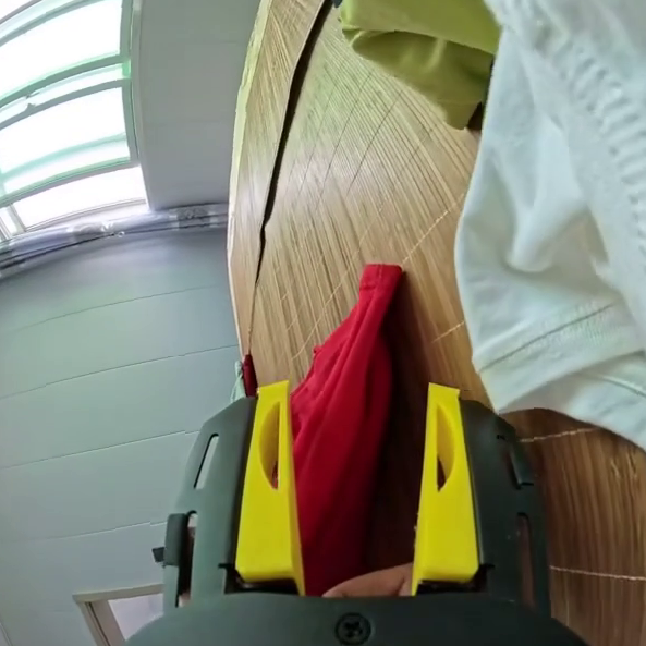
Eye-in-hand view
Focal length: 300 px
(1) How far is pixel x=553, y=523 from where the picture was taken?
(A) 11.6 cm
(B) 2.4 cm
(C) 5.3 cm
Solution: A
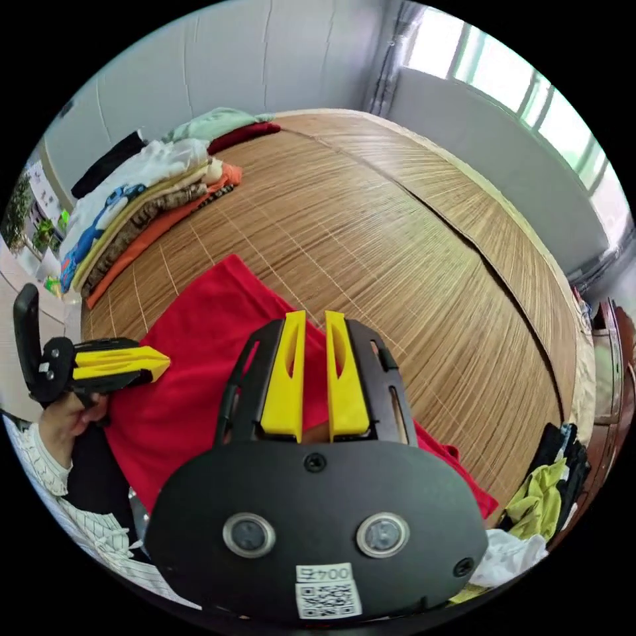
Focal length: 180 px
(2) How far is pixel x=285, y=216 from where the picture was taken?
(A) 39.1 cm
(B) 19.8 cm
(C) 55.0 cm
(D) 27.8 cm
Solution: D
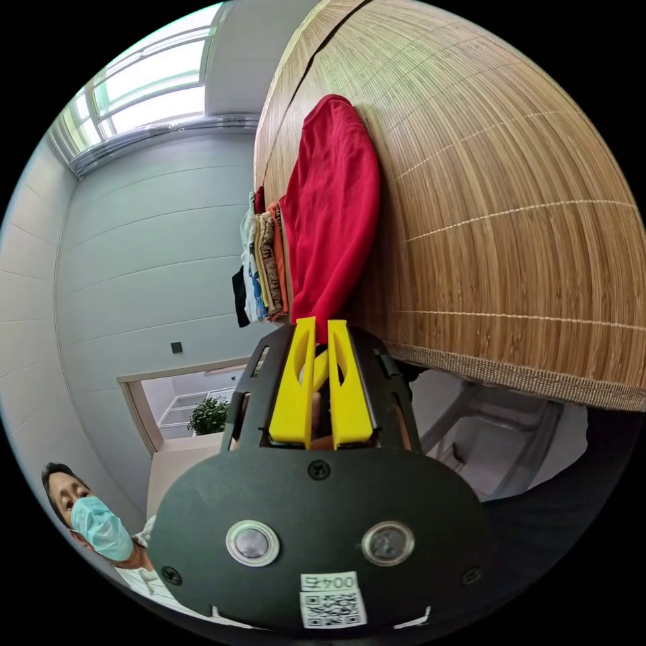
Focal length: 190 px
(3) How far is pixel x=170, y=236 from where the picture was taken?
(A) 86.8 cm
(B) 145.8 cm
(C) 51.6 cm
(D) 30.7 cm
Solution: B
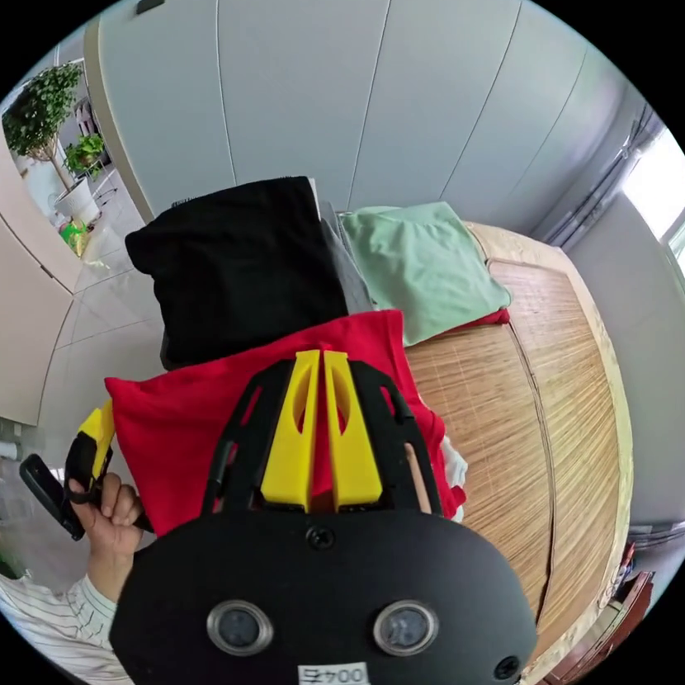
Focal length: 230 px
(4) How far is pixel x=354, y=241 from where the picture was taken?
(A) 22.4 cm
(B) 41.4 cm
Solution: B
